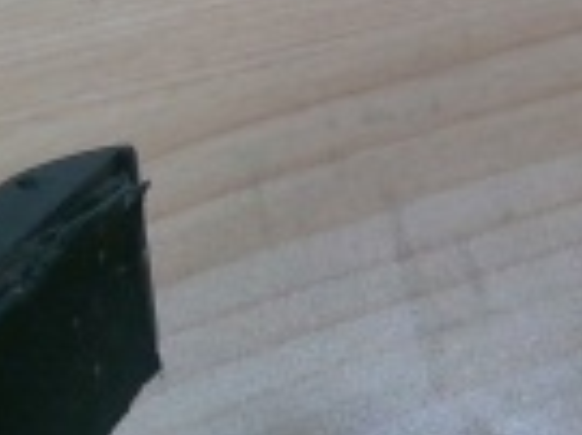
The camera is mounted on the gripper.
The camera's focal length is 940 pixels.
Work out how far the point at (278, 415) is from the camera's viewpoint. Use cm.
Looks like 12.7 cm.
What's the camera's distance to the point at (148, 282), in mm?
Roughly 94 mm from the viewpoint.
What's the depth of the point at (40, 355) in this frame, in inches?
3.0 in or so.
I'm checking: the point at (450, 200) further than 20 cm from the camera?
Nope
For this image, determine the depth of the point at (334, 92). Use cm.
Roughly 15.0 cm from the viewpoint.
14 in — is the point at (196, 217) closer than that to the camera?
Yep
